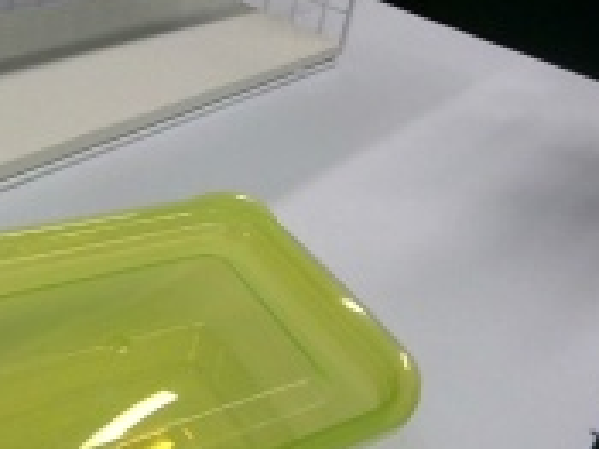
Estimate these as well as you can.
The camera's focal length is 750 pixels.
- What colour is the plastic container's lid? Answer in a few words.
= Translucent yellow-green
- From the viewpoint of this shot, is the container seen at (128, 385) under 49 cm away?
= Yes.
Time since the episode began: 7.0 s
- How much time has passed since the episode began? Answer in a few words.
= 7.0 s
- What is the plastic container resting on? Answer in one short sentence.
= The plastic container is on a white table.
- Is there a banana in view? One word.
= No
